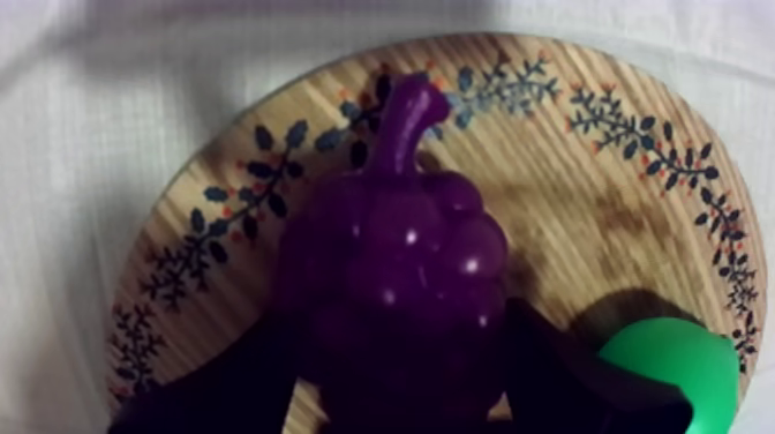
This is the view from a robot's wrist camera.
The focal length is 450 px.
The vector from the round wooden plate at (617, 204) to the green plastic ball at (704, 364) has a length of 7.1 cm.
